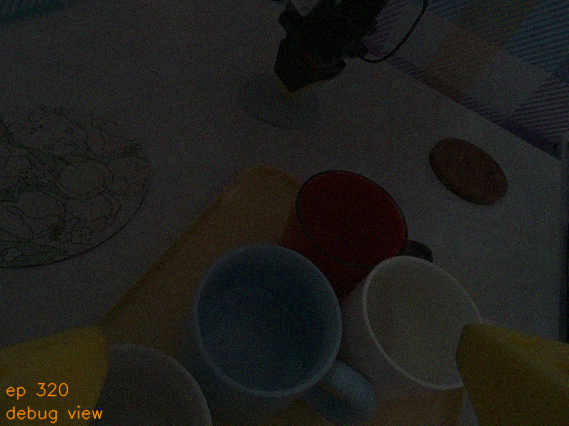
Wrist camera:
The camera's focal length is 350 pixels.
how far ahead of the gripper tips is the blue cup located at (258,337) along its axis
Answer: about 134 mm
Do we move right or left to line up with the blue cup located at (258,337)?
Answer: left
